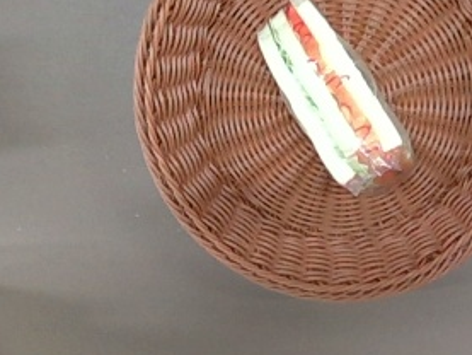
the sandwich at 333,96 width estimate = 5.3 cm
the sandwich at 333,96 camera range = 42.1 cm
